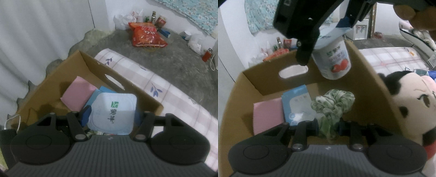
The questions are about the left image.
Report the depth value at the yogurt cup seen at (112, 112). Answer in metres.
0.122 meters
Seen from the camera, which is farther off, the flat pink pack seen at (78, 95) or the spot at pixel (89, 77)?
the spot at pixel (89, 77)
Say the depth of the spot at pixel (163, 119). Answer in metres.
0.079 meters
what depth is the spot at pixel (56, 46) at
Answer in metres.
0.912 meters
Find the distance between the spot at pixel (143, 9) and the camera. Answer in metres.
1.151 meters
